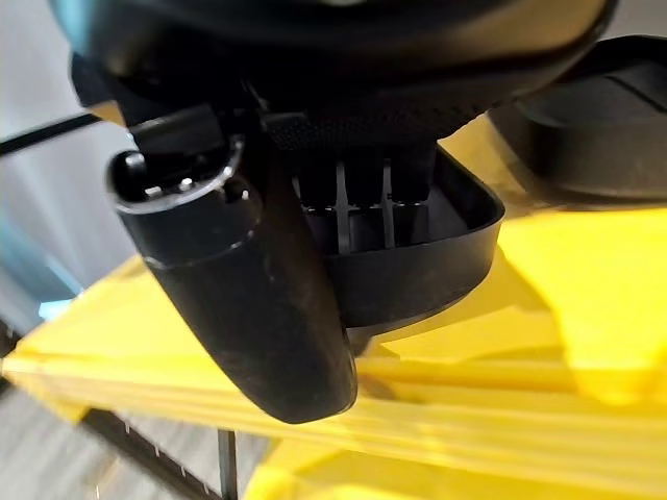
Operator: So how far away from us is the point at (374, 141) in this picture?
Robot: 7.3cm
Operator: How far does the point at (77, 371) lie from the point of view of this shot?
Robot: 21.5cm
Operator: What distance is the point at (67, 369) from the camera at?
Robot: 22.2cm
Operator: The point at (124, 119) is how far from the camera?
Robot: 5.2cm
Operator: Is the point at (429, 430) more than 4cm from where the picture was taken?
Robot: yes
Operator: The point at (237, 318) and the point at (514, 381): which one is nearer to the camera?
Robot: the point at (237, 318)
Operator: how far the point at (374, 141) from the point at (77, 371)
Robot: 25.5cm
